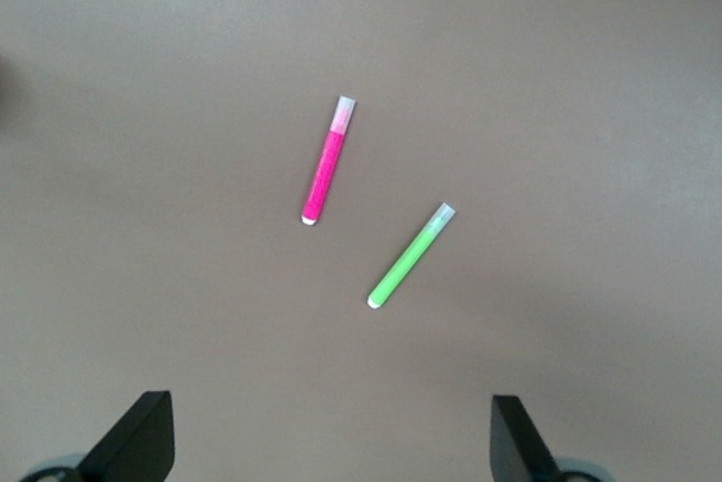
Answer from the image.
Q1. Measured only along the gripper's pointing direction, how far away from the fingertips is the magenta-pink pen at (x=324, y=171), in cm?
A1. 39.0 cm in the pointing direction.

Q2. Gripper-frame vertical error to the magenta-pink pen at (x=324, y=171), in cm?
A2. It's 5.6 cm up.

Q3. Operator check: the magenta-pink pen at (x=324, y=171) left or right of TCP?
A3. Left, no doubt.

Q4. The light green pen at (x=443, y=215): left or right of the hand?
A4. I'd say right.

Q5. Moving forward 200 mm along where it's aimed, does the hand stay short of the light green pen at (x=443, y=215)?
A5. yes

